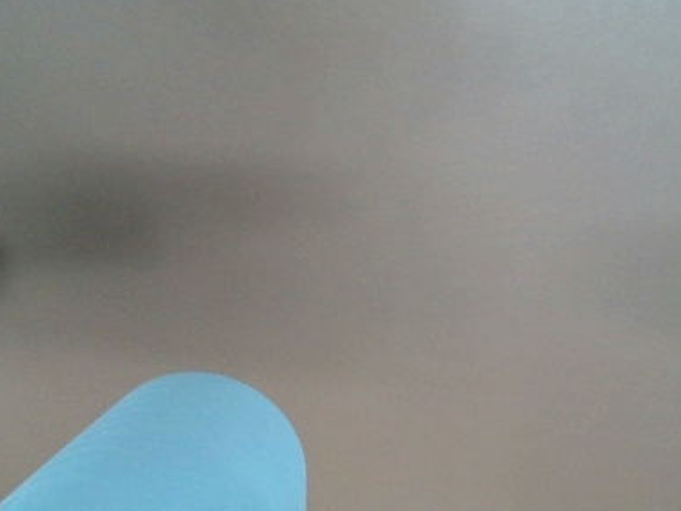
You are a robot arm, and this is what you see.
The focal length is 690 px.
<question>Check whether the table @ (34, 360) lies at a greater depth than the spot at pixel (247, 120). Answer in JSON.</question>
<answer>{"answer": true}</answer>
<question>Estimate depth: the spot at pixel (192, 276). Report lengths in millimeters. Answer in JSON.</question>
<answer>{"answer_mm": 475}</answer>
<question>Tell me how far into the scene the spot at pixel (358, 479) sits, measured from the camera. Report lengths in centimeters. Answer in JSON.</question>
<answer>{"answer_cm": 53.1}</answer>
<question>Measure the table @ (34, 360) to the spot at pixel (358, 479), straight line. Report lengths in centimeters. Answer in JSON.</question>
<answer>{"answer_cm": 26.5}</answer>
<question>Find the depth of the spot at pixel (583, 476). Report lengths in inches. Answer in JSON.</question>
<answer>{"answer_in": 19.9}</answer>
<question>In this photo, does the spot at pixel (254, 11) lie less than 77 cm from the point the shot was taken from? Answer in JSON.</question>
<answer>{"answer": true}</answer>
